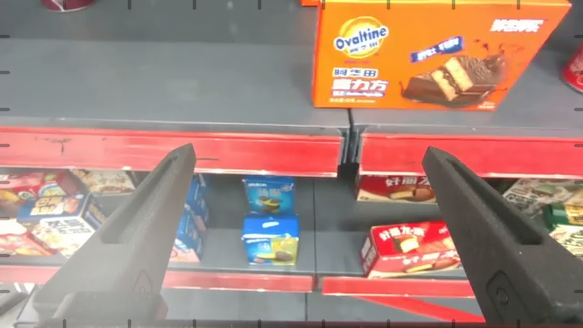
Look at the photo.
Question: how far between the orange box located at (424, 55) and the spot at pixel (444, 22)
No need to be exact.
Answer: about 29 millimetres

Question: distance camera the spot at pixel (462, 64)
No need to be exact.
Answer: about 253 millimetres

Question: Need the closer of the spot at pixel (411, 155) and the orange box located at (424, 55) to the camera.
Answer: the orange box located at (424, 55)

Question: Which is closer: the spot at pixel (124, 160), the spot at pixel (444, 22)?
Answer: the spot at pixel (444, 22)

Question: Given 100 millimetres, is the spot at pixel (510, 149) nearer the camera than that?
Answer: nope

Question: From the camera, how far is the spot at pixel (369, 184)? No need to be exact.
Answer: about 607 millimetres

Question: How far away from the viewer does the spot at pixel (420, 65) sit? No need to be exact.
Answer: about 258 millimetres

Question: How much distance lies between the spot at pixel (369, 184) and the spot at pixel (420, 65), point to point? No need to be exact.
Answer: about 374 millimetres

